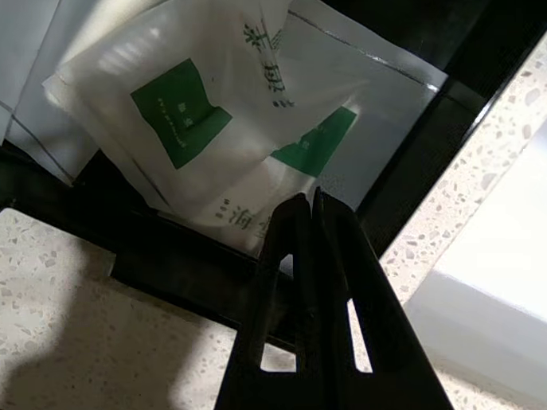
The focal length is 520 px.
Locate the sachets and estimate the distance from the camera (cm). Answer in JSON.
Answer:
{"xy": [205, 120], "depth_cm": 17.6}

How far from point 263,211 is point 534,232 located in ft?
0.89

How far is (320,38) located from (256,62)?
0.03 metres

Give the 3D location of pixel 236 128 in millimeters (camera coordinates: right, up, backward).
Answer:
(-13, 26, -179)

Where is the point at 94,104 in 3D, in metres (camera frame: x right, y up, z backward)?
(-0.061, 0.034, -0.177)

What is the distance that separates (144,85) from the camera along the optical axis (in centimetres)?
17.2

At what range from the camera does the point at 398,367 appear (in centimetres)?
8.3

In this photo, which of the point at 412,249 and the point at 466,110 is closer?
the point at 466,110

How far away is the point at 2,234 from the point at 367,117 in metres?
0.16

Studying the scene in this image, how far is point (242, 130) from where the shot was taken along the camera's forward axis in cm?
17.9

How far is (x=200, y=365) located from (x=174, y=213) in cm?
9.9

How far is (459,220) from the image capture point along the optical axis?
237 millimetres

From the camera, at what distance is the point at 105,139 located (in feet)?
0.59

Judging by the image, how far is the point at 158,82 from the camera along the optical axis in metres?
0.17

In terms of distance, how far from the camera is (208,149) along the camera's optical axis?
0.592ft

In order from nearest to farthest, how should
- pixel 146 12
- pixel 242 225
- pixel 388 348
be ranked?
pixel 388 348 → pixel 146 12 → pixel 242 225

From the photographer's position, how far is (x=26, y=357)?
9.87 inches

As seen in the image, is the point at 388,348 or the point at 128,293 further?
the point at 128,293
